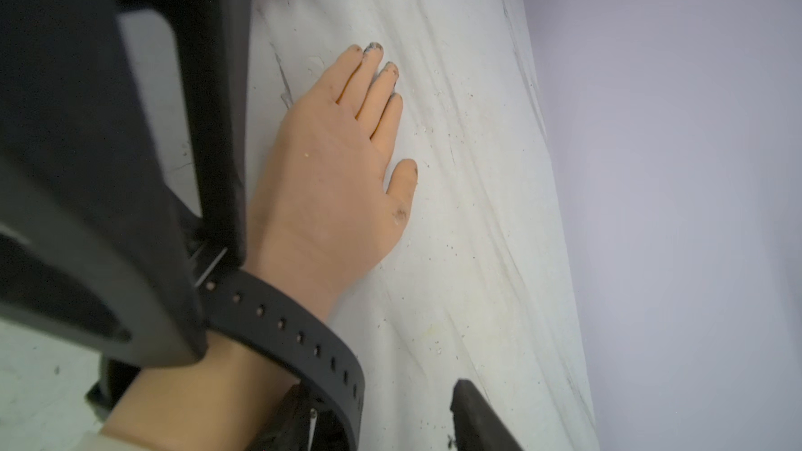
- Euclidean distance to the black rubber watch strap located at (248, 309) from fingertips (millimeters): 50
